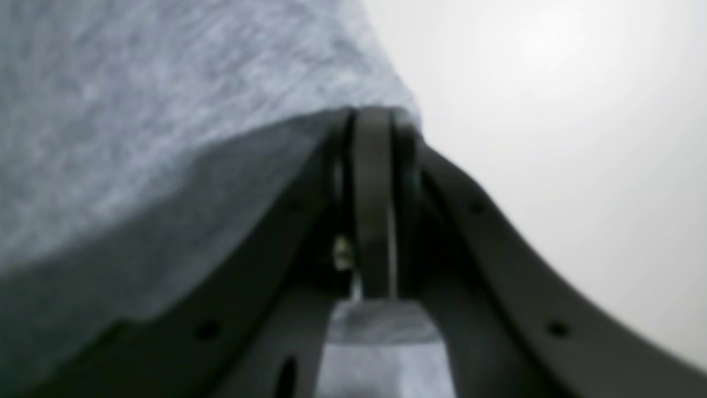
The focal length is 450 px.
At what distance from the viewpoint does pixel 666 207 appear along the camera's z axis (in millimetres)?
142

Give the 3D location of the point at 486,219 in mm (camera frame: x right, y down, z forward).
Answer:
(24, 4, 79)

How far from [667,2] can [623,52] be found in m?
0.02

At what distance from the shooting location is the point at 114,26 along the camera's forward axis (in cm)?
10.9

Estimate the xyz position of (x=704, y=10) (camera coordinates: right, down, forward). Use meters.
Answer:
(0.113, -0.060, 0.131)

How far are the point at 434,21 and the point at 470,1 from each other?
1.2 cm

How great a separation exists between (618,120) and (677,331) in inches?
3.26

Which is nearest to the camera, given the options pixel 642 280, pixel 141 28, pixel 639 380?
pixel 639 380

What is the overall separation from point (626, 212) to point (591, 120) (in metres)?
0.03

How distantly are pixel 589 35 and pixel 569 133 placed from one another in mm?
30

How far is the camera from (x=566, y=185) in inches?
5.39

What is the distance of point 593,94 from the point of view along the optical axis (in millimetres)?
132

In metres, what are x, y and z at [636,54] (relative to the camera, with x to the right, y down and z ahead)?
(0.089, -0.046, 0.131)

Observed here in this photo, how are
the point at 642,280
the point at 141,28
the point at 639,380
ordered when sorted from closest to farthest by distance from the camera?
1. the point at 639,380
2. the point at 141,28
3. the point at 642,280

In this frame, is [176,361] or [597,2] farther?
[597,2]

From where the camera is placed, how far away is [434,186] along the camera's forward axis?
0.09m

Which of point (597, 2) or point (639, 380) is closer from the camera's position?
point (639, 380)

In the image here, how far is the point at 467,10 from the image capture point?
0.12m

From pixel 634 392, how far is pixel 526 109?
10.0 cm

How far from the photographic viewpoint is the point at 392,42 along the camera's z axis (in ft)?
0.39

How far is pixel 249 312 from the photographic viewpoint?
6.2 cm

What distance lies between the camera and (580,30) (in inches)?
5.03
